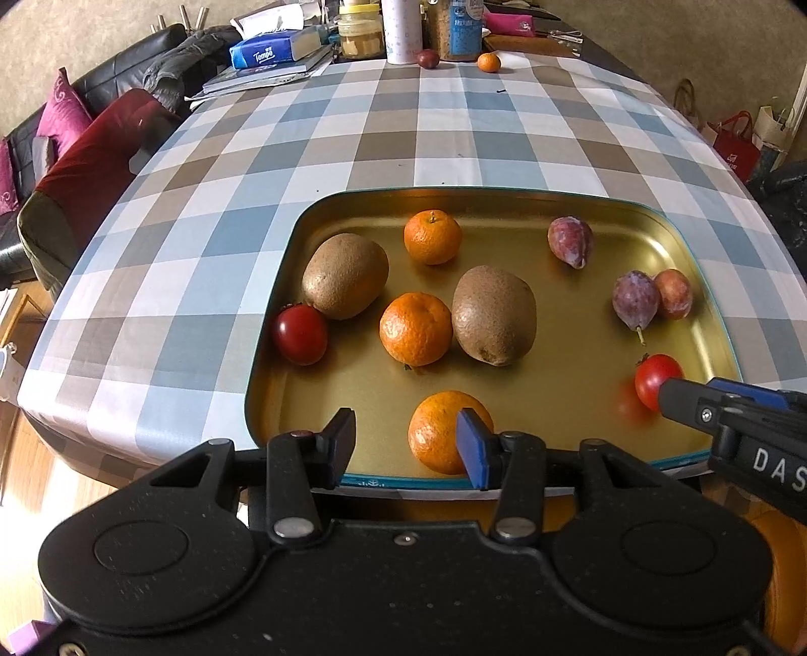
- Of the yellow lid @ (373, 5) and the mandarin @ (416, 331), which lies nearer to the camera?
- The mandarin
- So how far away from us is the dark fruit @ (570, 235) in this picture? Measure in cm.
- 24.6 cm
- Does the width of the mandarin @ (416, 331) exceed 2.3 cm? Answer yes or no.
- Yes
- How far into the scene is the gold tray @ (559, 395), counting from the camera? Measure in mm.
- 215 mm
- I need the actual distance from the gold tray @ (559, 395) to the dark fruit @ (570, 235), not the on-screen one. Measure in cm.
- 11.4 cm
